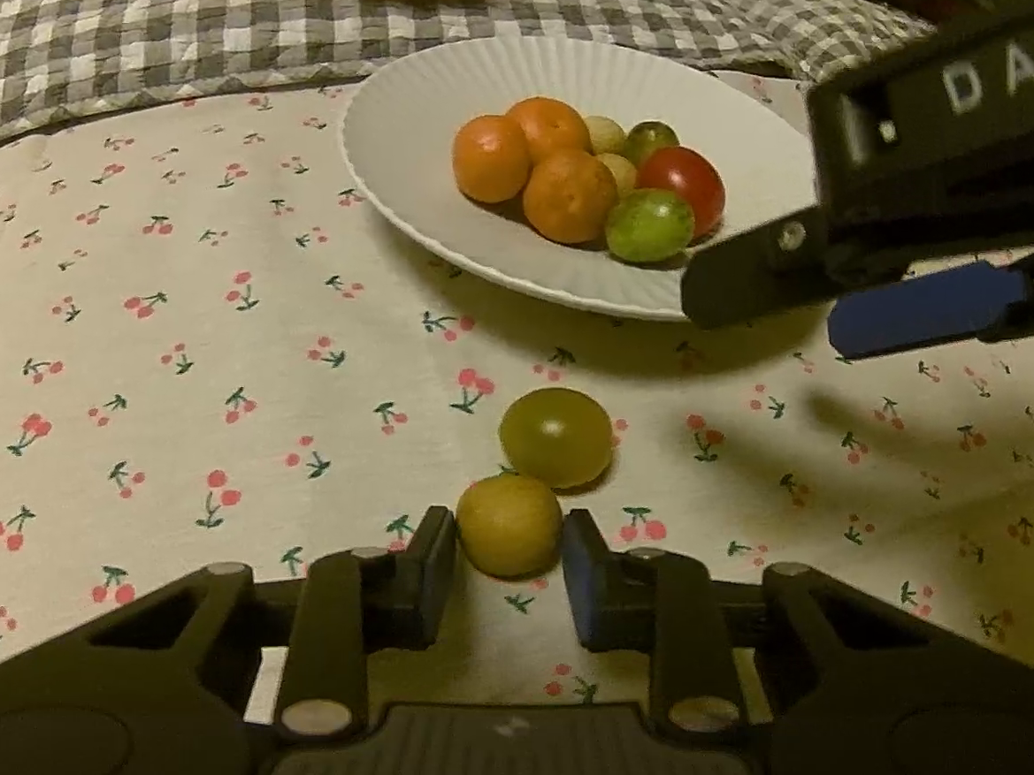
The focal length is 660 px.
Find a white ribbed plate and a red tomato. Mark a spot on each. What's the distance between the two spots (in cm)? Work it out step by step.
White ribbed plate: at (402, 119), depth ~ 26.8 cm
Red tomato: at (677, 171), depth ~ 24.7 cm
Offset in the image plane ~ 11.6 cm
Depth offset = 26.8 - 24.7 = 2.1 cm
Total distance = sqrt(offset in the image plane**2 + depth offset**2) = sqrt(11.6**2 + 2.1**2) = 11.8 cm
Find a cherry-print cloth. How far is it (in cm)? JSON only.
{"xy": [108, 359], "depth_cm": 20.3}
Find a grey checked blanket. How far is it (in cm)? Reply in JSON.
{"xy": [93, 11], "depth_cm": 28.9}
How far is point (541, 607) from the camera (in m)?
0.166
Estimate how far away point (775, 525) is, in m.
0.190
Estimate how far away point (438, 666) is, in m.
0.152
